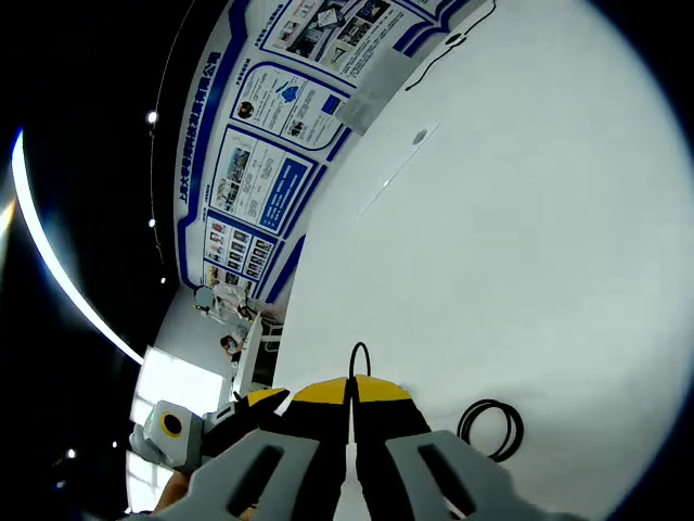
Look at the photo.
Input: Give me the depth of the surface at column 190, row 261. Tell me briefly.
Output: 3172 millimetres or so.
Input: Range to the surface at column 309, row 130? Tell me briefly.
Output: That's 1840 millimetres.
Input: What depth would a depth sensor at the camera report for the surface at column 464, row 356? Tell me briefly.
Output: The surface at column 464, row 356 sits about 151 millimetres away.
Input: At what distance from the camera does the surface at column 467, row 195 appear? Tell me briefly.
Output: The camera is 212 millimetres from the surface at column 467, row 195.
